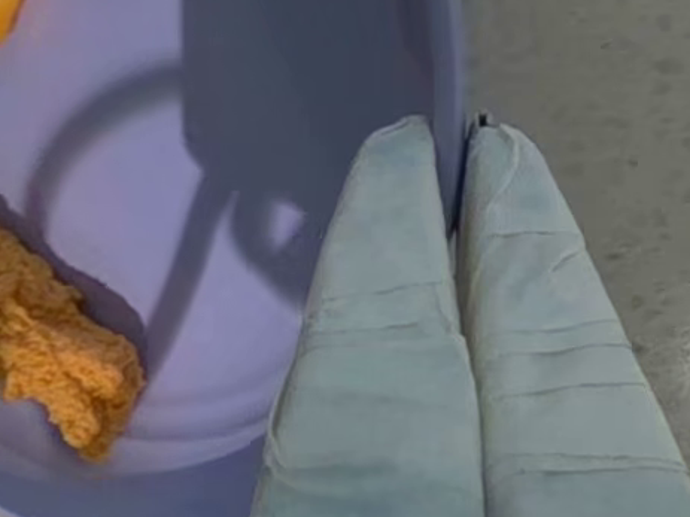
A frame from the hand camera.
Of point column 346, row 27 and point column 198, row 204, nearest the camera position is point column 346, row 27.
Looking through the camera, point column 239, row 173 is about 0.180 m away.
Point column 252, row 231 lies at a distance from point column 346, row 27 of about 0.045 m.
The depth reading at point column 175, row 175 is 0.187 m.
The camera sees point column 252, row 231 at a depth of 0.182 m.
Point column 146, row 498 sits 0.197 m from the camera.
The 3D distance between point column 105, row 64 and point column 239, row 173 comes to 0.036 m.
